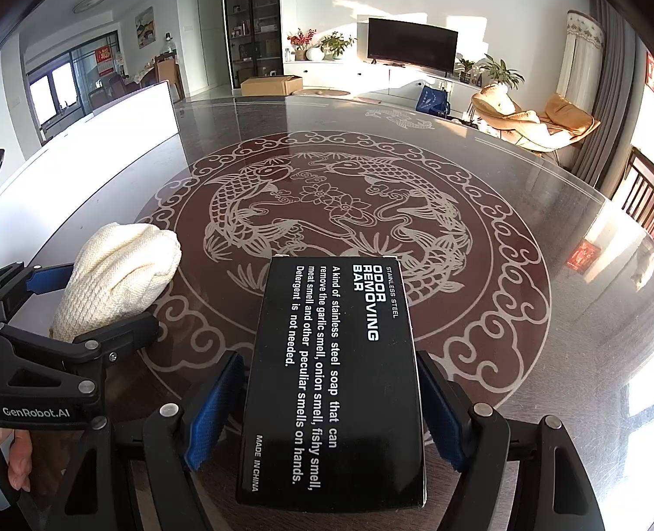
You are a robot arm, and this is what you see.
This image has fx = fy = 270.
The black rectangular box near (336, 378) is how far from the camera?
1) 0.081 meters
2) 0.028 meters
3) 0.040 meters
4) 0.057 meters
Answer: 1)
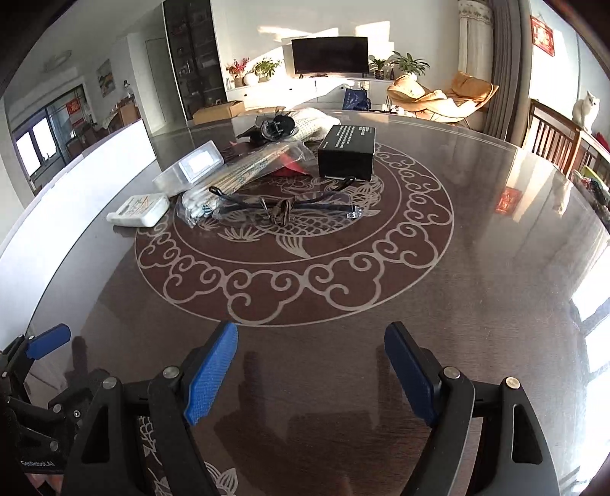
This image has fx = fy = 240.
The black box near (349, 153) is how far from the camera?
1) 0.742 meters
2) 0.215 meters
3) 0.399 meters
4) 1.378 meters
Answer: 2)
